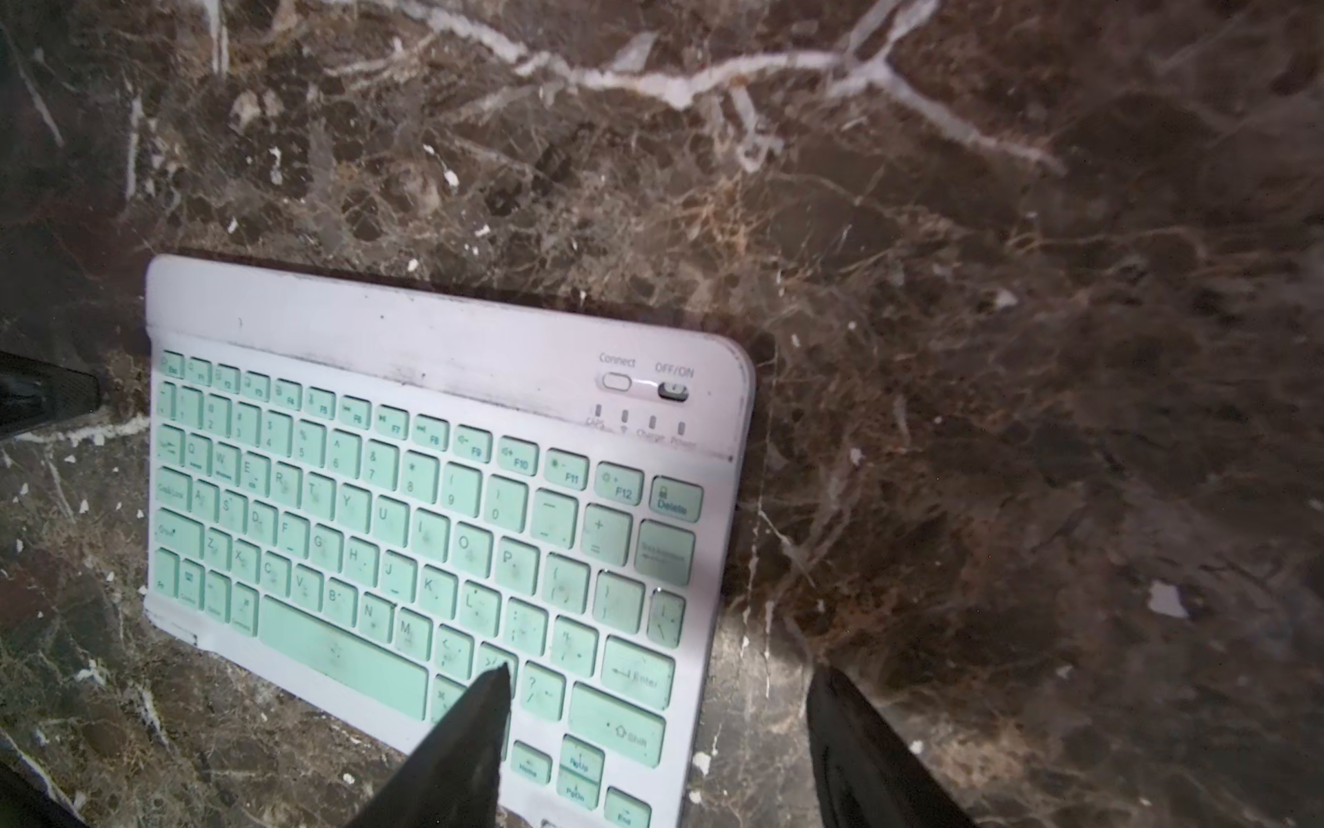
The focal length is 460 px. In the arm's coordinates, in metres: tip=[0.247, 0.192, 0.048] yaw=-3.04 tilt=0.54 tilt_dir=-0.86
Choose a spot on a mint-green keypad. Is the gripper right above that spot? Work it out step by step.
Mint-green keypad: pixel (554, 507)
Spot straight below the gripper: (696, 623)
Gap right in the picture ≈ -0.043 m
Gap up in the picture ≈ 0.026 m
Picture right, in the arm's axes = (cos(yaw), sin(yaw)) = (cos(-3.04), sin(-3.04)) = (-0.995, -0.101)
Picture up, in the arm's axes = (-sin(yaw), cos(yaw)) = (0.101, -0.995)
Move = gap right × picture right + gap up × picture up = -0.043 × (-0.995, -0.101) + 0.026 × (0.101, -0.995) = (0.045, -0.022) m
New position = tip + move = (0.247, 0.192) + (0.045, -0.022) = (0.292, 0.170) m
Distance to move = √(0.045² + (-0.022)²) = 0.050 m
Lined up (within 0.02 m)? 0.050 ≥ 0.02, so no
